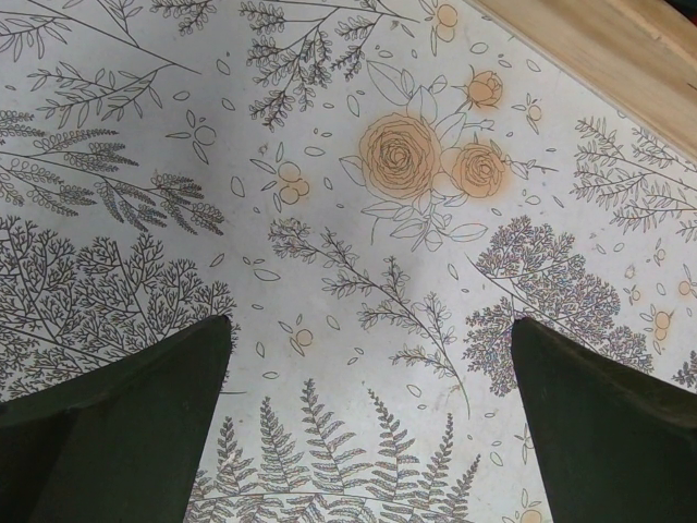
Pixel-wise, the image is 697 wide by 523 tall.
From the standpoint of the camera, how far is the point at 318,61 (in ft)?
0.67

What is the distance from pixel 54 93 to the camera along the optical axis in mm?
183

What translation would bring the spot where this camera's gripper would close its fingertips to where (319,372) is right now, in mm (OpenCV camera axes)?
(-20, 28, 60)

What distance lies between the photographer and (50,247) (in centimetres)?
18.4

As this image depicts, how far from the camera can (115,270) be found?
189mm

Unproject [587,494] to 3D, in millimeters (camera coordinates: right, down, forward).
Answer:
(49, 48, 92)

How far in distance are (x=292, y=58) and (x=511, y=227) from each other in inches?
5.07

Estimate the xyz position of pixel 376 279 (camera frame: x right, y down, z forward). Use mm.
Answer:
(13, 8, 214)

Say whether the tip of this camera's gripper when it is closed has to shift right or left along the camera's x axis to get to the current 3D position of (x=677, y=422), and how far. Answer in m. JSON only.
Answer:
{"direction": "right", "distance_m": 0.042}

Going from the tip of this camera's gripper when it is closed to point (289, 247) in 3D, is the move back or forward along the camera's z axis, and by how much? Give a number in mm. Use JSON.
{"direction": "forward", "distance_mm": 56}

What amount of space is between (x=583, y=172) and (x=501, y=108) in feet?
0.19

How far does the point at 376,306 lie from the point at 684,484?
0.16m

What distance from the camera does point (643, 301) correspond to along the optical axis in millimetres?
249

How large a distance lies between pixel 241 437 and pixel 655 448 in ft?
0.55

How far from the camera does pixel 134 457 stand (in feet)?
0.31

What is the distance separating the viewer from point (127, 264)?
19.0 cm

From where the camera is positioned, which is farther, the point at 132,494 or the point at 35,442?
the point at 132,494

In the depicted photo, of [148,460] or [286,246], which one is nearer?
[148,460]

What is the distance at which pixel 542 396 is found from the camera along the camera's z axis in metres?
0.12

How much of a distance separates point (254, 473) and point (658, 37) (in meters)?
0.25

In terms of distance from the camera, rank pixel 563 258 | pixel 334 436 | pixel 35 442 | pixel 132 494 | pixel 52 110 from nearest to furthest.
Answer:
pixel 35 442, pixel 132 494, pixel 52 110, pixel 334 436, pixel 563 258

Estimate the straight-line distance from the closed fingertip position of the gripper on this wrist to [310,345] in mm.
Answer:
65

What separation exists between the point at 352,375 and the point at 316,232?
0.07m

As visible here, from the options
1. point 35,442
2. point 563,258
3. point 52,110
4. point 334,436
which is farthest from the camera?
point 563,258

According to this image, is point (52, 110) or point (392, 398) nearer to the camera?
point (52, 110)

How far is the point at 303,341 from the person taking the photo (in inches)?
8.15

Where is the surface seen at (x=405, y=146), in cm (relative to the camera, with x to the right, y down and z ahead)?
(2.7, -5.3, 21.5)
